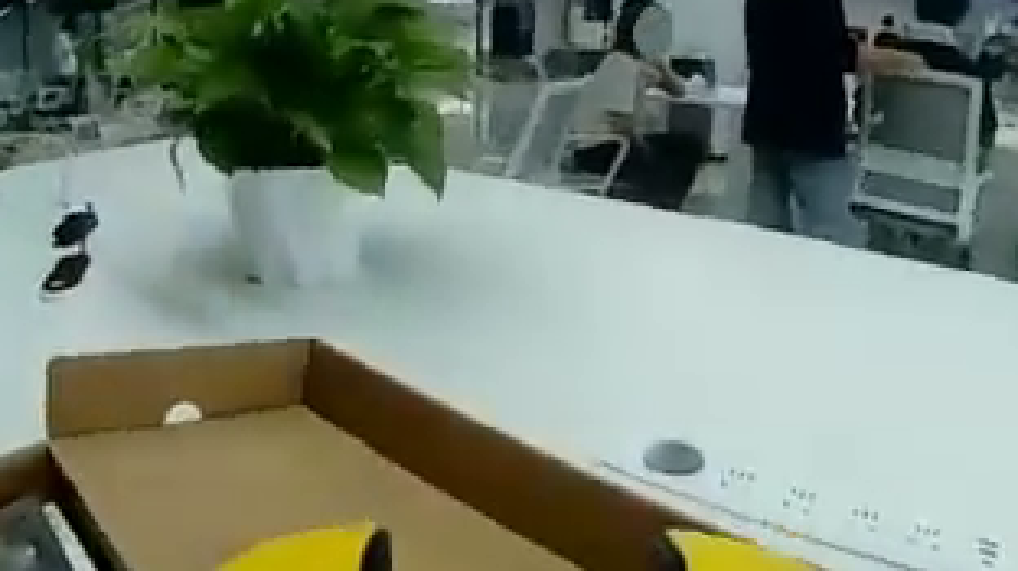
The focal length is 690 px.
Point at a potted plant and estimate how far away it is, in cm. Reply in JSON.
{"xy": [301, 89], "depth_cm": 61.4}
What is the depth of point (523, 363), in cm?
55.0
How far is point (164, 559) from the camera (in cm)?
20.0
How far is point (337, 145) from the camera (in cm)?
63.3
